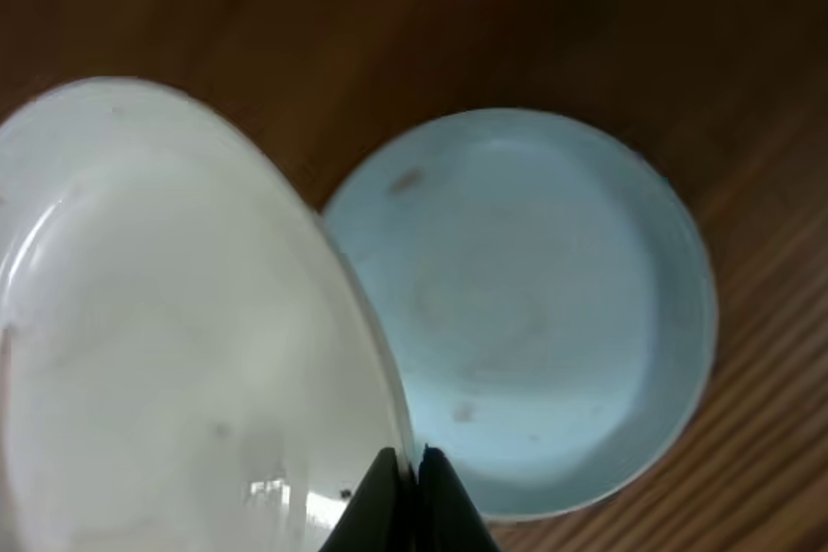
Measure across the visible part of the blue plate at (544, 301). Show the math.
Physical size ≈ 18.7 cm
Opposite edges: (463, 112), (621, 488)
Size in the image = √((621 − 463)² + (488 − 112)²) = 408 px
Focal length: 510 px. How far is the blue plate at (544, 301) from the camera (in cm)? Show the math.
Depth = focal length × physical size ÷ size in the image = 510 × 18.7 ÷ 408 = 23.4 cm
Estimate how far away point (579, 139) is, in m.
0.231
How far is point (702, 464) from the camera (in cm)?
22.3
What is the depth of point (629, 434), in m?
0.230
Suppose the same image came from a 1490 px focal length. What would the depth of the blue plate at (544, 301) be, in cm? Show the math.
Depth = focal length × physical size ÷ size in the image = 1490 × 18.7 ÷ 408 = 68.3 cm
